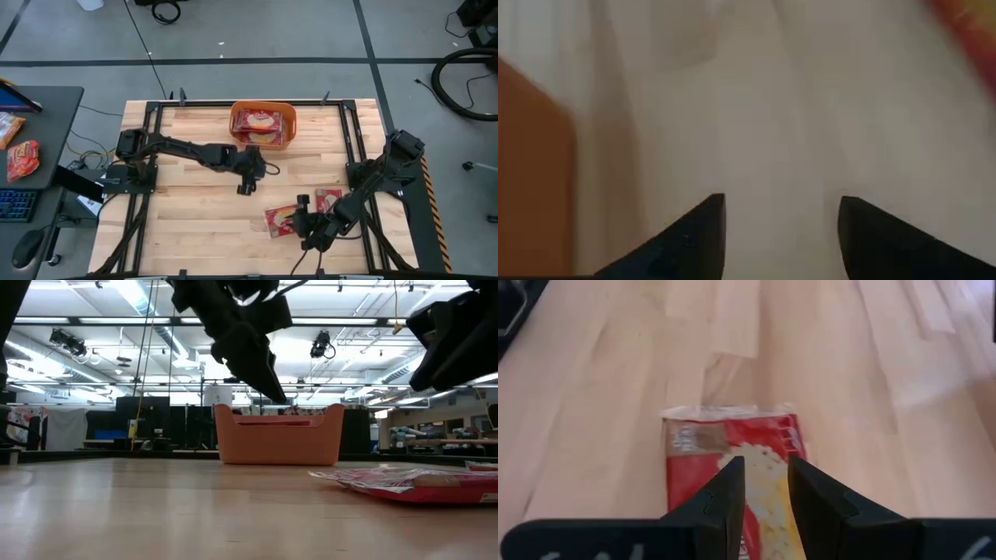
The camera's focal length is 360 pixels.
How far left/right must the TCP travel to sit in line with the tub at (x=522, y=159)? I need it in cm.
12.9 left
How far is the tub at (x=522, y=159) beyond where the jaws currently end, along the gripper axis? I need it in cm.
7.2
